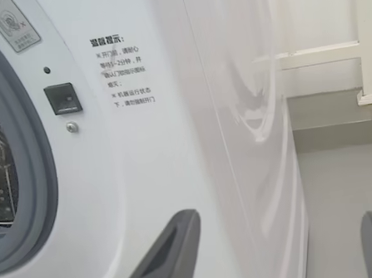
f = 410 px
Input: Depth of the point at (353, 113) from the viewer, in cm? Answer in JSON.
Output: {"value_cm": 109.6}
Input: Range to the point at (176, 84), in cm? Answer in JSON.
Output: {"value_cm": 27.5}
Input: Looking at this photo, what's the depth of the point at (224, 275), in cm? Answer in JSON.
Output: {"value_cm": 33.3}
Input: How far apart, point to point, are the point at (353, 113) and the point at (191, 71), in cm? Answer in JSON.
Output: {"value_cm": 92.2}
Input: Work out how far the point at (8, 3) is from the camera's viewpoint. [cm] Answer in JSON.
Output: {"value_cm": 30.5}
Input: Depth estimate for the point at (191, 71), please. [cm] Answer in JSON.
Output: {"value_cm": 29.6}
